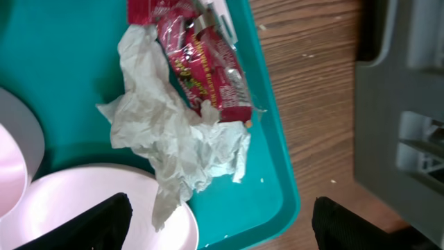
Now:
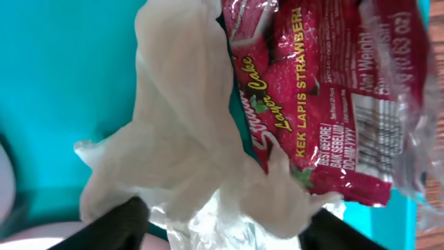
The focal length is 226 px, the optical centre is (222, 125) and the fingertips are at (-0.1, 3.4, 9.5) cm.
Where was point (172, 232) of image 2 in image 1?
[151, 157]
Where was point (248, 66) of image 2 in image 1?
[178, 63]
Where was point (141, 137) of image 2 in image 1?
[132, 99]
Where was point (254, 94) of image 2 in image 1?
[185, 78]
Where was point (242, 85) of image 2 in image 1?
[178, 74]
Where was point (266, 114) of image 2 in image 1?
[193, 88]
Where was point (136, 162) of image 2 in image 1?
[132, 111]
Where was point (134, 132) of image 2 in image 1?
[127, 97]
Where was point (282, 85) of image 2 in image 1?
[197, 71]
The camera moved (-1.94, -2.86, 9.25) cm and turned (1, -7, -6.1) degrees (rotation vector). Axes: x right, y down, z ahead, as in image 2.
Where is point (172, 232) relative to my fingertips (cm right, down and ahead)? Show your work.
Same point in image 1: (151, 157)
Lens distortion: small
Without the rotation = (151, 157) rotated by (-1, 7, 6.1) degrees = (177, 154)
Disparity in y = 154 - 232 = -78 px
Pixels from centre = 154 - 125 = 29 px
Depth = (focal length × move down - pixels from centre × move ahead) / disparity = (226 × (-2.86) - 29 × 9.25) / (-78) = (-646.36 - 268.25) / (-78) = -914.61 / (-78) = 11.7 cm
Right of the camera = (x - centre x) × depth / focal length = (172 - 222) × 11.7 / 226 = -2.6 cm
Down from the camera = (y - centre y) × depth / focal length = (232 - 125) × 11.7 / 226 = 5.5 cm
Offset = (right, down, depth) - fingertips = (-2.6, 5.5, 11.7) - (-0.1, 3.4, 9.5) = (-2.5, 2.1, 2.2) cm
Between the fingers? no
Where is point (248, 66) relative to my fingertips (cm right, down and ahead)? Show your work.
Same point in image 1: (178, 63)
Lens distortion: small
Without the rotation = (178, 63) rotated by (-1, 7, 6.1) degrees = (213, 65)
Disparity in x = 213 - 248 = -35 px
Pixels from centre = 213 - 222 = -9 px
Depth = (focal length × move right - pixels from centre × move ahead) / disparity = (226 × (-1.94) - (-9) × 9.25) / (-35) = (-438.44 - (-83.25)) / (-35) = -355.19 / (-35) = 10.1 cm
Right of the camera = (x - centre x) × depth / focal length = (248 - 222) × 10.1 / 226 = 1.2 cm
Down from the camera = (y - centre y) × depth / focal length = (66 - 125) × 10.1 / 226 = -2.6 cm
Offset = (right, down, depth) - fingertips = (1.2, -2.6, 10.1) - (-0.1, 3.4, 9.5) = (1.3, -6.0, 0.6) cm
Between the fingers? no
